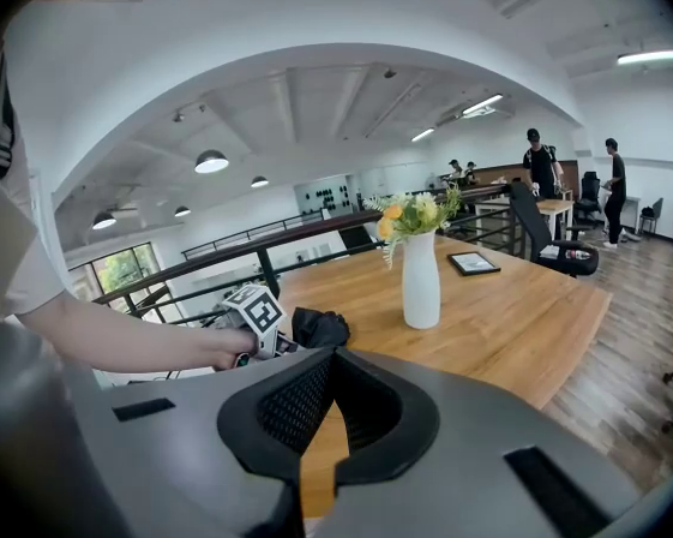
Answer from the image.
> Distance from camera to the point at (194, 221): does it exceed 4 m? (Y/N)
Y.
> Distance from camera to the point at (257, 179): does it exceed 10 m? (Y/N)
N.
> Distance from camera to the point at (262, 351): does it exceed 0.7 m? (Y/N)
N.
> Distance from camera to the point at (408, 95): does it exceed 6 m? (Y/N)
N.
